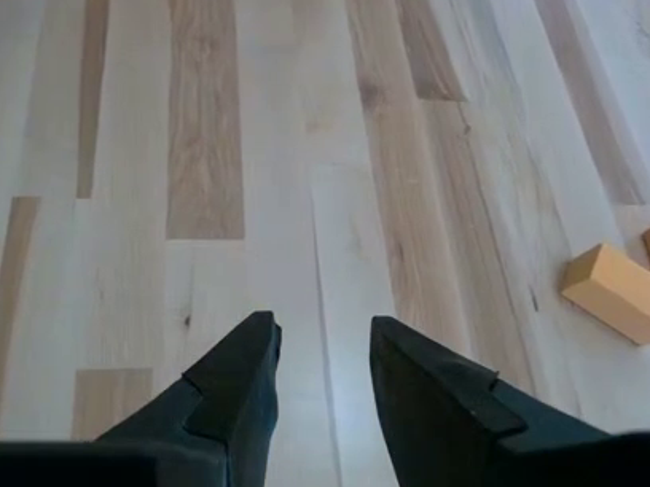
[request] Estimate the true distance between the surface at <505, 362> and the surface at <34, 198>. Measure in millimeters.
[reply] Straight line: 292mm.
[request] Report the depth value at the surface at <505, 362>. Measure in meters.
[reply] 0.32m.
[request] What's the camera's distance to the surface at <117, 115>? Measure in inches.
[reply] Roughly 13in.
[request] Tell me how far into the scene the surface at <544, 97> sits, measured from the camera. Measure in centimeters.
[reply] Roughly 42cm.
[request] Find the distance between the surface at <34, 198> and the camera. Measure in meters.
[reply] Somewhere near 0.28m.
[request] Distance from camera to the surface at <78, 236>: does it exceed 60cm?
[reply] no
